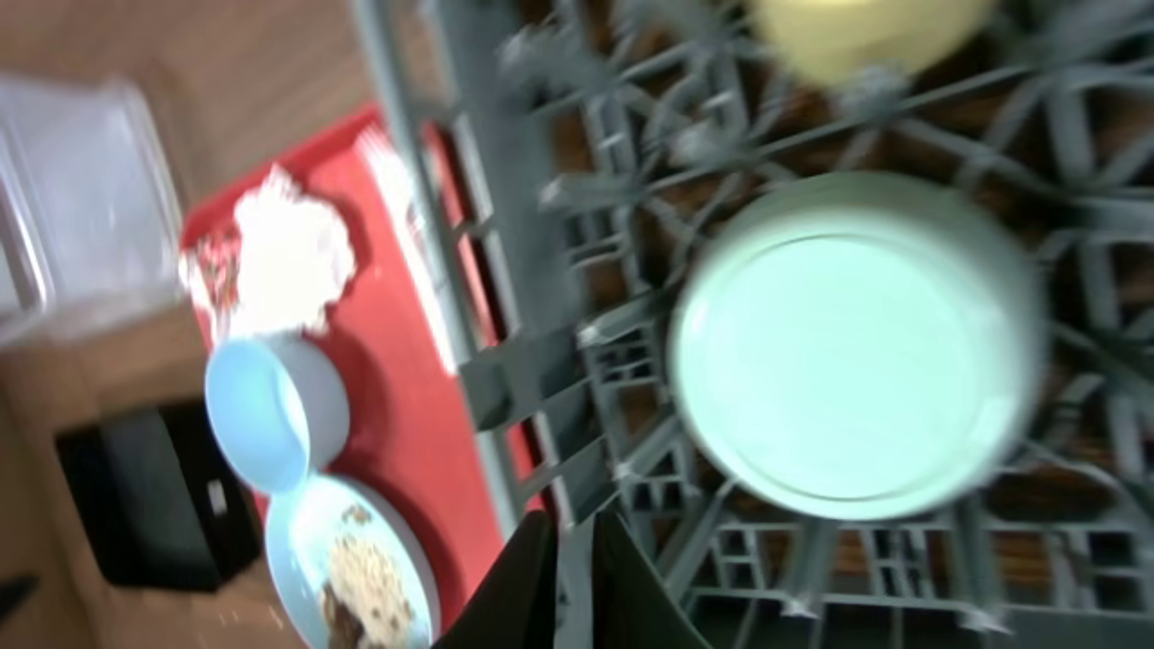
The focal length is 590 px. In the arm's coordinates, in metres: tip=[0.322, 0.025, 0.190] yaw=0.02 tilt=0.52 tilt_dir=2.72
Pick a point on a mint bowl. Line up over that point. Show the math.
Mint bowl: at (848, 343)
Spot straight below the gripper: (727, 369)
Error right in the picture ≈ 0.034 m
Error up in the picture ≈ 0.013 m
Picture right, in the arm's axes = (cos(yaw), sin(yaw)) = (cos(0.02), sin(0.02)) = (1.000, 0.020)
Picture up, in the arm's axes = (-sin(yaw), cos(yaw)) = (-0.020, 1.000)
Move = error right · picture right + error up · picture up = 0.034 · (1.000, 0.020) + 0.013 · (-0.020, 1.000) = (0.034, 0.014) m
Goal = tip + move = (0.322, 0.025) + (0.034, 0.014) = (0.356, 0.039) m
Distance to move = √(0.034² + 0.014²) = 0.037 m
Already lined up (within 0.02 m)? 0.037 ≥ 0.02, so no
